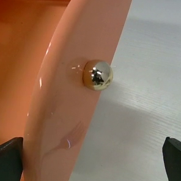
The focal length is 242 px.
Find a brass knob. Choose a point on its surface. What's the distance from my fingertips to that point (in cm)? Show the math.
Where the fingertips would meet: pixel (92, 143), depth ≈ 14.9 cm
Brass knob: pixel (99, 74), depth ≈ 15.7 cm
Forward = object depth - fingertip depth = 15.7 - 14.9 = 0.8 cm
Right of the fingertips ≈ 0.4 cm
Down from the fingertips ≈ -4.3 cm
Straight-line distance = √(forward² + right² + down²) = √(0.8² + 0.4² + (-4.3)²) = 4.4 cm
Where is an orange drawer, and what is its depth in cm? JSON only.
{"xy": [76, 111], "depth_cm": 16.6}
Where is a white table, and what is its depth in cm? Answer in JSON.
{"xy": [156, 166], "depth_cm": 33.8}
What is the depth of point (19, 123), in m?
0.210
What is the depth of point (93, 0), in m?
0.151
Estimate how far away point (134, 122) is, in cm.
37.0
